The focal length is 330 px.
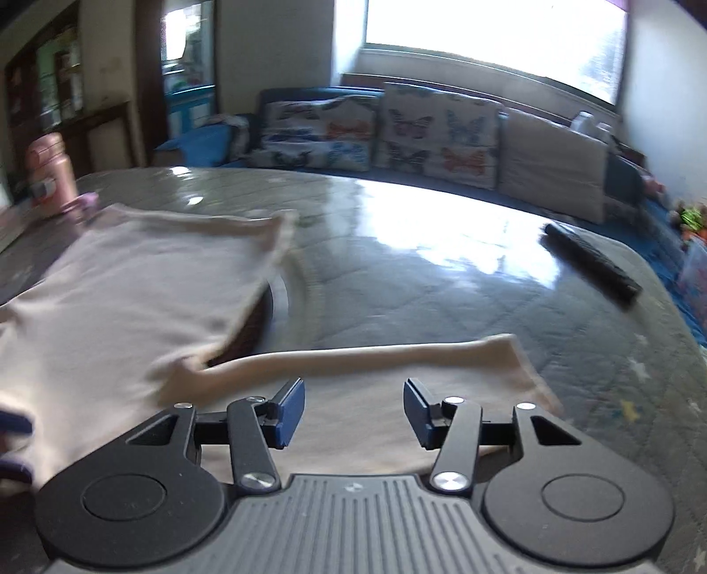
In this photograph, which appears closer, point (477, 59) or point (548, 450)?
point (548, 450)

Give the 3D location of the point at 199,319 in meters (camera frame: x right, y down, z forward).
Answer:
(-0.118, 0.010, 0.235)

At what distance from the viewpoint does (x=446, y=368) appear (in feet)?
0.680

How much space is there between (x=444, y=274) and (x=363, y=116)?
148.8cm

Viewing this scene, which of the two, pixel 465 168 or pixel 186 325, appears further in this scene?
pixel 465 168

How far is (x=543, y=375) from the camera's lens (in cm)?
20.9

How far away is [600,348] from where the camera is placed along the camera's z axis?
230mm

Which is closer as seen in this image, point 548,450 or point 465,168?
point 548,450

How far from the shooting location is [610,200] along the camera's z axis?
1.300m

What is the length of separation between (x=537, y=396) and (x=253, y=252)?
0.269m

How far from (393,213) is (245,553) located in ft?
1.250

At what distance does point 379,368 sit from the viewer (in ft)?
0.673

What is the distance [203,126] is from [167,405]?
5.736ft

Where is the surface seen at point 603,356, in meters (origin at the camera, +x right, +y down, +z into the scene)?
(0.218, 0.043, 0.223)

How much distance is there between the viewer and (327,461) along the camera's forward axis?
0.156 meters

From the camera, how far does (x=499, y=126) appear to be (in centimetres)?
133.8

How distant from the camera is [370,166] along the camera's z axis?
151.7 cm

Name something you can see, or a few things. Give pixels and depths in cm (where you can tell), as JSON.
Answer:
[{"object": "black remote control", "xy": [592, 265], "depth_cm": 32.0}, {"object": "pink bottle", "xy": [47, 172]}]
